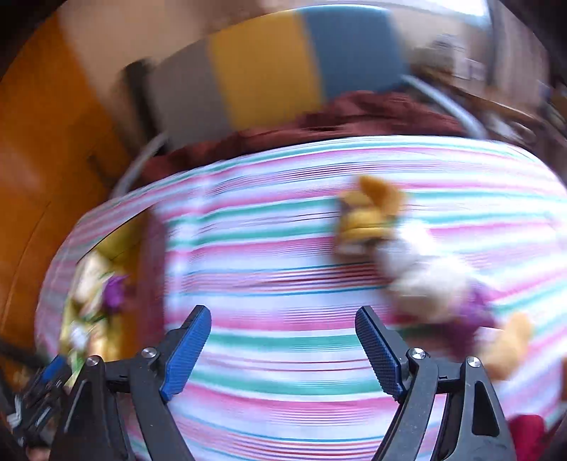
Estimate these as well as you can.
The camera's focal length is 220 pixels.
lens-to-spot at (335, 372) distance (inches): 6.6
lens-to-spot at (192, 286) distance (inches): 10.3
the spot at (124, 252) depth from viewpoint (inches): 13.7
measured depth of the spot at (258, 408) (inches): 6.4
depth to the spot at (318, 145) (inches): 14.4
the spot at (124, 252) to the spot at (451, 236) dist (inches): 21.1
